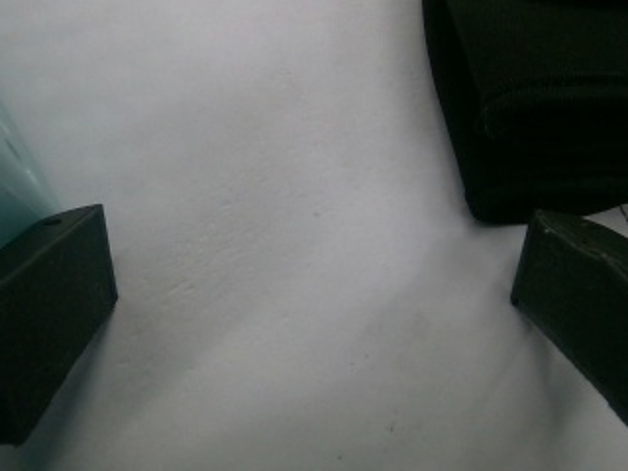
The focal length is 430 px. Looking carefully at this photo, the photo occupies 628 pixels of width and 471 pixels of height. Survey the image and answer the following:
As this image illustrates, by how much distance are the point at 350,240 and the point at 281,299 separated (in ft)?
0.073

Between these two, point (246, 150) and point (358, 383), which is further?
point (246, 150)

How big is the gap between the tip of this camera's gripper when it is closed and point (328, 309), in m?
0.021

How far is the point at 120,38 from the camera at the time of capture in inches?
4.92

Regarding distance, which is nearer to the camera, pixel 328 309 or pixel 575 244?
pixel 575 244

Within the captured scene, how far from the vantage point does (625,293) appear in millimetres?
66

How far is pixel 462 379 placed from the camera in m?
0.094

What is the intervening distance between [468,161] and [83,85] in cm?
10.7

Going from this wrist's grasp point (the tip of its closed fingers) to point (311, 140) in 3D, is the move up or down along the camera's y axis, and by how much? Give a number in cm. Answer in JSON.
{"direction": "up", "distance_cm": 2.8}

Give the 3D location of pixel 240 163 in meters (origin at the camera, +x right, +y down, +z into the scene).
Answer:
(-0.019, -0.019, 0.111)

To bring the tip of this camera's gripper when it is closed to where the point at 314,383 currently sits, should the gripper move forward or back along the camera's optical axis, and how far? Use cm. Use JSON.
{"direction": "back", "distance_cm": 2.2}

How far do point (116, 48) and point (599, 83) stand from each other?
0.414 feet

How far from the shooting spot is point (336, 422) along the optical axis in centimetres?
8.8

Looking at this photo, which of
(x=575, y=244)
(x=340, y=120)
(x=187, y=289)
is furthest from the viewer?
(x=340, y=120)

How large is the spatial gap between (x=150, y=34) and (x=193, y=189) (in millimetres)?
57

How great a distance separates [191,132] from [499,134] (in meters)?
0.077

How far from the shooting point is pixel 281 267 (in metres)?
0.100

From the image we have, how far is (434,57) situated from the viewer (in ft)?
0.421

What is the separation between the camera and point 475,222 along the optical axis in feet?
0.357

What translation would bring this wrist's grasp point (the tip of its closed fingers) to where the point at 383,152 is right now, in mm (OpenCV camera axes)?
(16, -24, 4)

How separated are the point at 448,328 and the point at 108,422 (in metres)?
0.075

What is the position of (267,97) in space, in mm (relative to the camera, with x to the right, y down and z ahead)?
(-13, -39, 121)

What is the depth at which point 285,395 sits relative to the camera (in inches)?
3.50

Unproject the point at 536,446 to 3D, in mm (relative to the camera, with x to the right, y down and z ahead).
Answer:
(45, 43, 89)

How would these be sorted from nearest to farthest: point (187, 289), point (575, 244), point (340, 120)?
point (575, 244) → point (187, 289) → point (340, 120)

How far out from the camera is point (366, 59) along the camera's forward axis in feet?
0.424

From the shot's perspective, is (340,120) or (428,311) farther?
(340,120)
